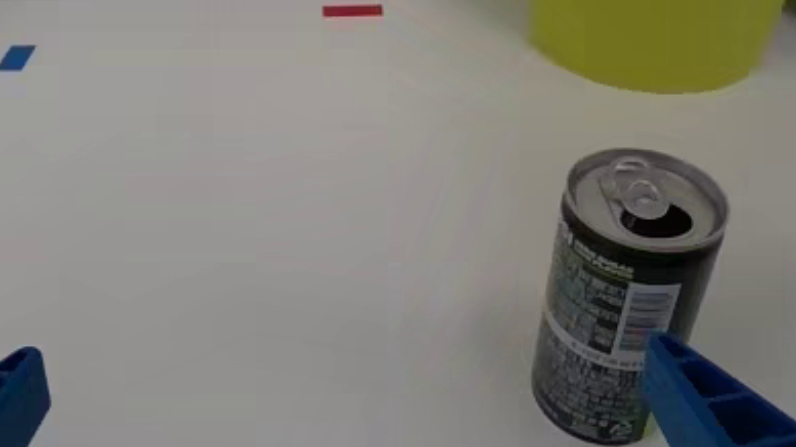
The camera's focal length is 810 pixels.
(1) Planning a pinch grasp: is the can at <624, 296> narrower than the 120 mm finger gap?
Solution: yep
(2) How long is the can at <624, 296>, as best you can tell? Use millimetres.
Solution: about 110 mm
(3) How far off is the can at <624, 296> from whoever took this picture? Use millimetres.
Solution: about 258 mm
